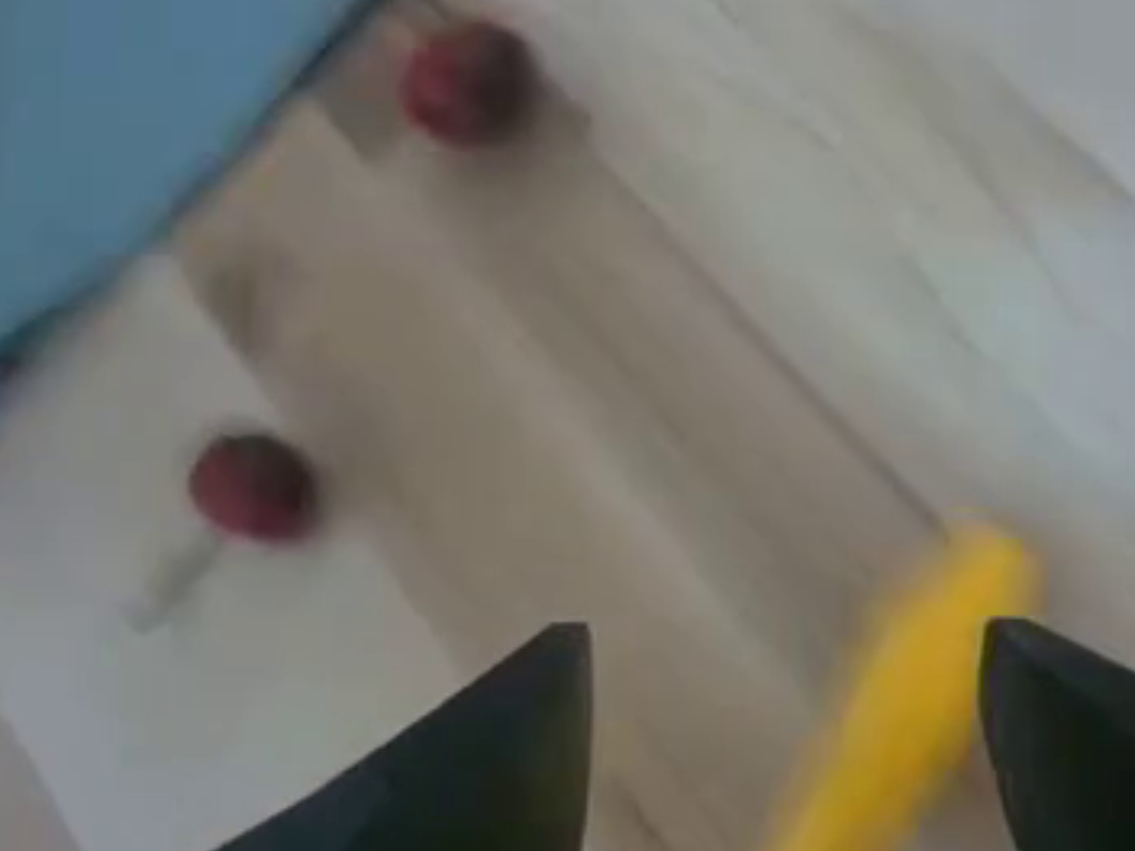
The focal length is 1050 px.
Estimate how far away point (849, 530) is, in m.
0.161
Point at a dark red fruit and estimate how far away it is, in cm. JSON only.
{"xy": [469, 82], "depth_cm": 17.9}
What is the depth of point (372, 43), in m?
0.195
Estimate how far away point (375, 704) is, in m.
0.182
